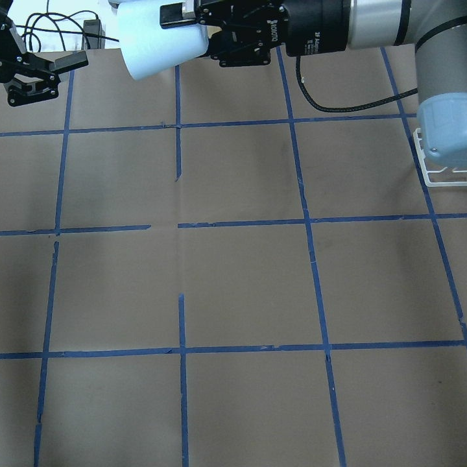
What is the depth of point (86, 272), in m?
0.860
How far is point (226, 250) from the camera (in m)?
0.861
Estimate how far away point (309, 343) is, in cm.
77.9
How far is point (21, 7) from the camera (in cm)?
126.9
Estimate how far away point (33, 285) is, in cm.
85.4
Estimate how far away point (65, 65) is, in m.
0.510
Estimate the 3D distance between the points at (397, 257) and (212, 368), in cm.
39.7
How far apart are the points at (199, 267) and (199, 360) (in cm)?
16.9
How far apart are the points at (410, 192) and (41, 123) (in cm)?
77.8
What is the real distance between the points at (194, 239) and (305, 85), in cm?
43.5
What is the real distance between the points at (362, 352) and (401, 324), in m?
0.086
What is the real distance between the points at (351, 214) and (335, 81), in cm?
33.1
